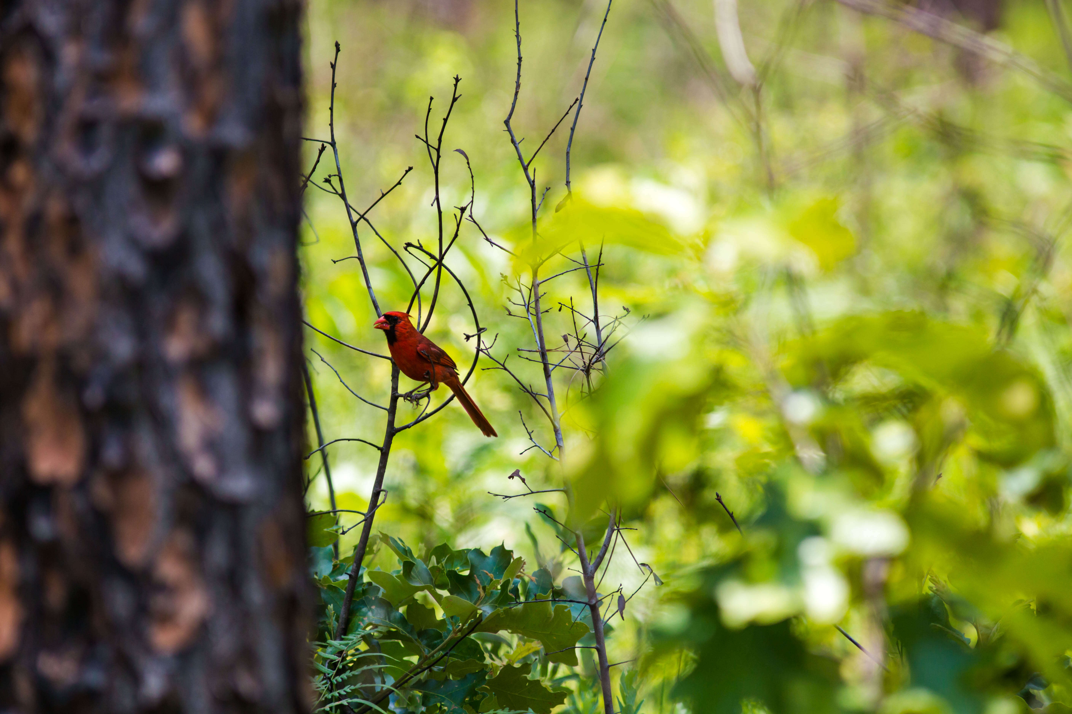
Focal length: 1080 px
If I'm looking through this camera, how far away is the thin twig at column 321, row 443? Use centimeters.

148.3

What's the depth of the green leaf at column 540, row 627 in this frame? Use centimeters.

124.0

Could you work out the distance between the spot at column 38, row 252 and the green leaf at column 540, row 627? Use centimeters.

69.3

